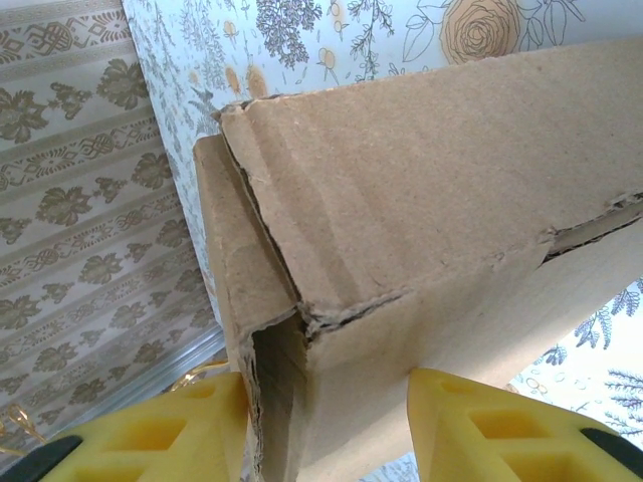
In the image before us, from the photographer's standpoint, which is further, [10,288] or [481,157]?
[10,288]

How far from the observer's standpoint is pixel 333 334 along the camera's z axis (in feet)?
0.198

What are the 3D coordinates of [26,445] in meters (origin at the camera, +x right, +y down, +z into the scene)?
(-0.583, 0.401, 0.761)

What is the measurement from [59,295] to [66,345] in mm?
123

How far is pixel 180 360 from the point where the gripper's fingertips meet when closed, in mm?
935

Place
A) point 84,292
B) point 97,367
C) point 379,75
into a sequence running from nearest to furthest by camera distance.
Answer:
point 379,75, point 84,292, point 97,367

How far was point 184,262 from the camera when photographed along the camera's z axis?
2.583ft

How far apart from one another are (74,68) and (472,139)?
54.7 centimetres

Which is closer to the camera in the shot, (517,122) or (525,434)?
(525,434)

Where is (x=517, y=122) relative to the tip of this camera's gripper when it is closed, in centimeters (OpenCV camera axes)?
(4.5, -6.4, 0.0)

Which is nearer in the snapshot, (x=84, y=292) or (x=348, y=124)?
(x=348, y=124)

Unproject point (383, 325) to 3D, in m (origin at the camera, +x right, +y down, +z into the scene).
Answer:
(0.010, 0.014, 0.067)

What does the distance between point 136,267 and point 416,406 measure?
28.43 inches

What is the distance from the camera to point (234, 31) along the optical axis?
0.317 meters

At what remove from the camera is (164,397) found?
77 mm

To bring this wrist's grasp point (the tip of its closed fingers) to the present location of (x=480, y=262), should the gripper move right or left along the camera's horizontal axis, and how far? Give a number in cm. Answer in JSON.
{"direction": "right", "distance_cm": 2.7}

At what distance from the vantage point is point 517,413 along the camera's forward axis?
7.0 cm

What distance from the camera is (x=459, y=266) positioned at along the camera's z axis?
0.224ft

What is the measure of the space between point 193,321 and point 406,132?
91.2cm

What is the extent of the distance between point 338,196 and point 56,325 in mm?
760

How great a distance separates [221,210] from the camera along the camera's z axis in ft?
0.238

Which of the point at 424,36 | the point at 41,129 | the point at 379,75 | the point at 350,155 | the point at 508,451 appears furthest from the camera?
the point at 41,129

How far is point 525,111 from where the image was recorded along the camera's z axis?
0.316 ft

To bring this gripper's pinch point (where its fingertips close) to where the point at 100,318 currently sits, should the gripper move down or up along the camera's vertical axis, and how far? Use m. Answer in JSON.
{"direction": "down", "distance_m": 0.109}

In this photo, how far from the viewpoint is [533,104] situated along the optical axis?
99mm

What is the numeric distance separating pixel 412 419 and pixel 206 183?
70 mm

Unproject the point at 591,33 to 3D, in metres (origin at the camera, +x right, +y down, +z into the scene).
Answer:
(0.101, -0.078, 0.147)
